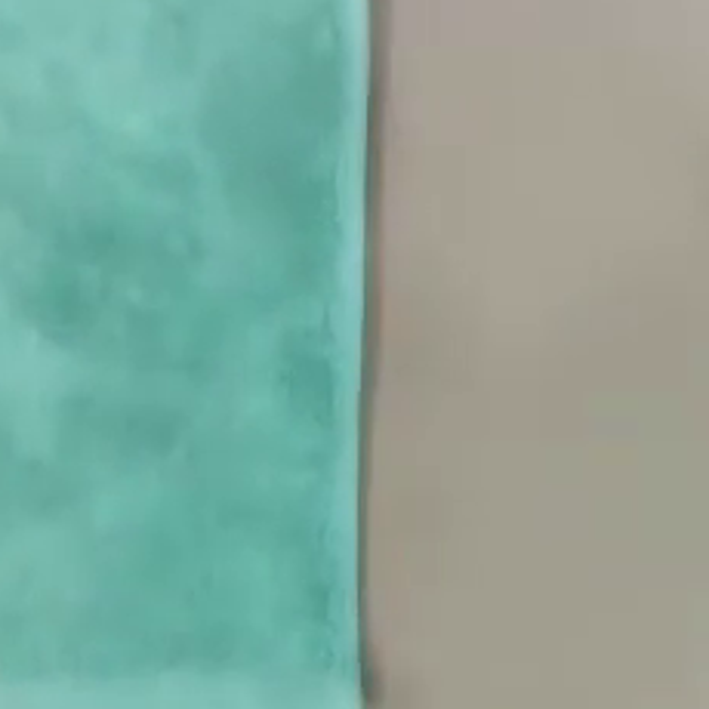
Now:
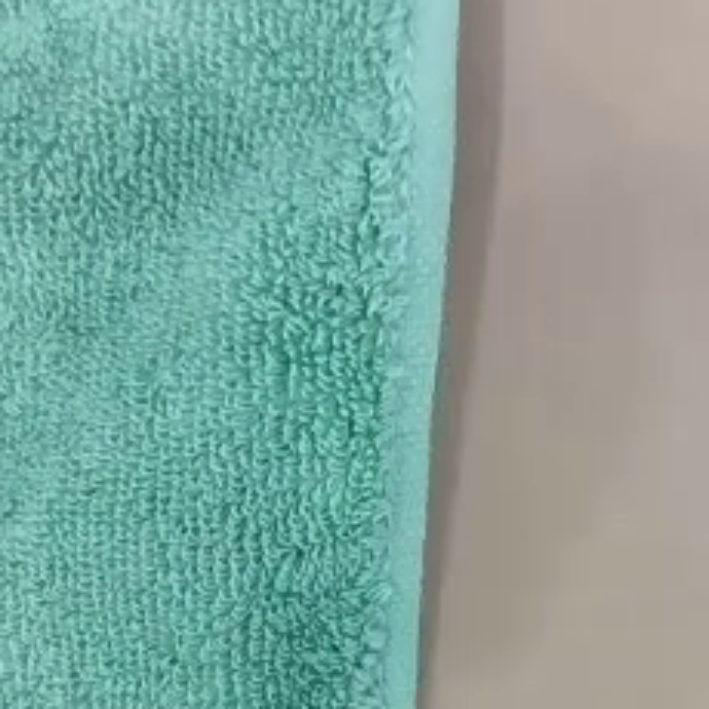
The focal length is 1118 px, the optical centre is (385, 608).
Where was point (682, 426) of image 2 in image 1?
[490, 393]
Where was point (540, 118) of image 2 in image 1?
[415, 258]
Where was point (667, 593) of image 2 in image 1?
[490, 475]
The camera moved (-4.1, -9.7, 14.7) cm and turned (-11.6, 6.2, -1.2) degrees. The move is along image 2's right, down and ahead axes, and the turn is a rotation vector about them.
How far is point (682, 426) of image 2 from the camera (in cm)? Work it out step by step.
Match in image 1: (490, 393)
Lens distortion: too large to triangulate
Depth ≈ 14.5 cm
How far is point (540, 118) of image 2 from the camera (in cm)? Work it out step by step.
Match in image 1: (415, 258)
Lens distortion: too large to triangulate
Depth ≈ 13.5 cm
